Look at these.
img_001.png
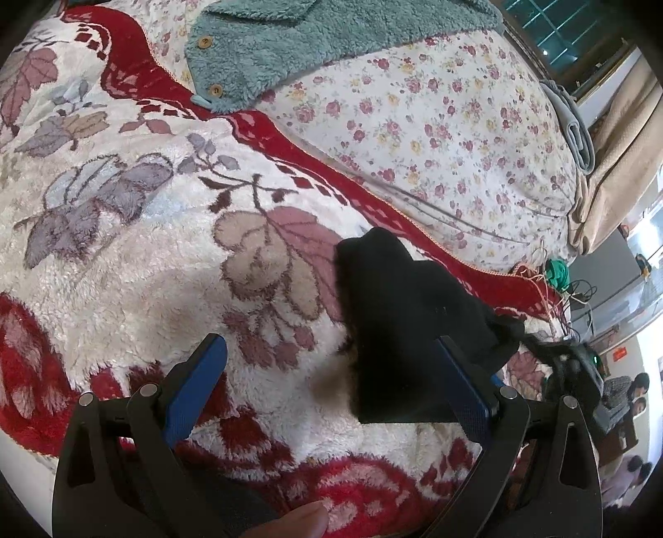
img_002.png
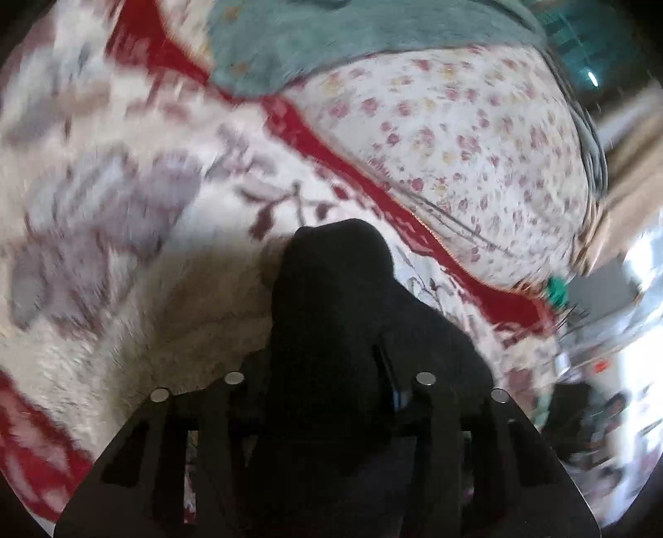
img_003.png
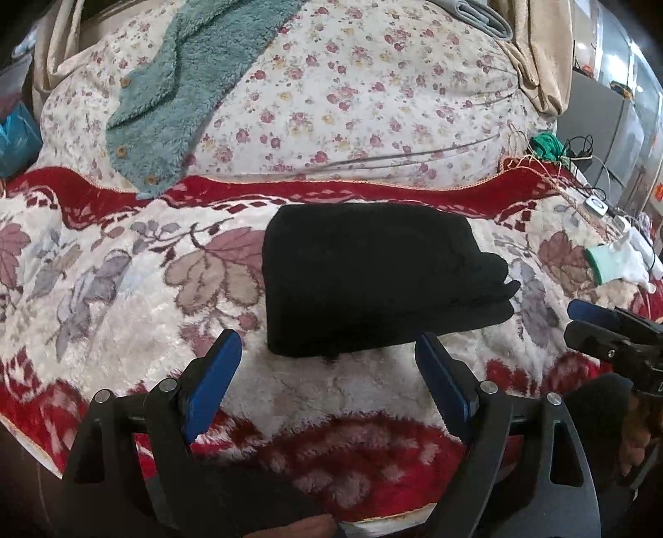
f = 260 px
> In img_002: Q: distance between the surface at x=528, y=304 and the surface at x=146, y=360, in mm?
745
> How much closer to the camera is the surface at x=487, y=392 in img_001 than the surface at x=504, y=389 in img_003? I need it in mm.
102
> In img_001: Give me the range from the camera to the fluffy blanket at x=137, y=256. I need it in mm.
134
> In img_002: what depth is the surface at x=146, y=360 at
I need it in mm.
90
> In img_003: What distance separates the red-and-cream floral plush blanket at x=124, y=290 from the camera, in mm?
199
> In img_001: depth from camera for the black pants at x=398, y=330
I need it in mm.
164
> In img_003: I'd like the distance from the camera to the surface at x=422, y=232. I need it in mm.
216
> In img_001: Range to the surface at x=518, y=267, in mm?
557
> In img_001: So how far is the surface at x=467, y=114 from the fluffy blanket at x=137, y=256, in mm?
602
